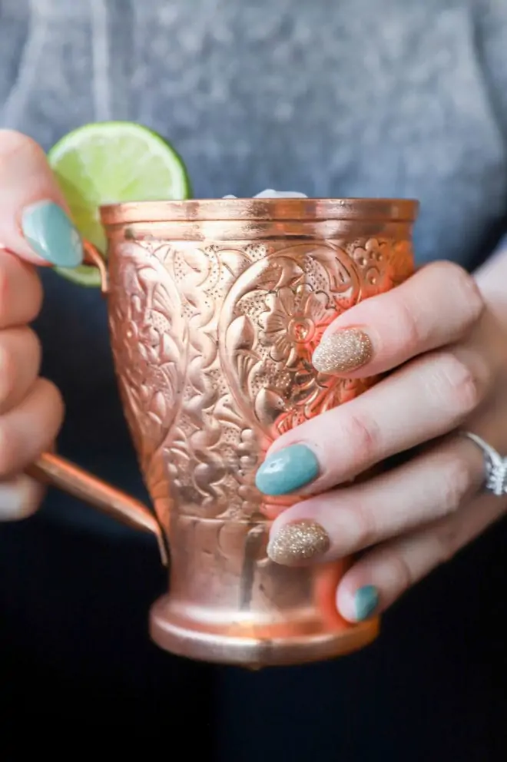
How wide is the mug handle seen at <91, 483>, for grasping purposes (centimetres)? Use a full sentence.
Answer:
The estimated width of the mug handle seen at <91, 483> is 3.4 centimetres.
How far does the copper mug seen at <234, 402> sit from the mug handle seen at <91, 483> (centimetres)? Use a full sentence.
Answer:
The straight-line distance between the mug handle seen at <91, 483> and the copper mug seen at <234, 402> is 5.8 centimetres.
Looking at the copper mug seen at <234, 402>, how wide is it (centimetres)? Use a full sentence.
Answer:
Edge to edge, the copper mug seen at <234, 402> spans 8.8 centimetres.
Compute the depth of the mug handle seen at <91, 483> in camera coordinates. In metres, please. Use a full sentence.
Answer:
The mug handle seen at <91, 483> lies at roughly 0.384 metres from the camera.
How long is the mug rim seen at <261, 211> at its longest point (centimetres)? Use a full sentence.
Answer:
A ruler laid along the mug rim seen at <261, 211> would read about 8.0 centimetres.
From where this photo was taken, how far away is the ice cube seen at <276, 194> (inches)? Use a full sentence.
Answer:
The ice cube seen at <276, 194> lies at roughly 14.6 inches from the camera.
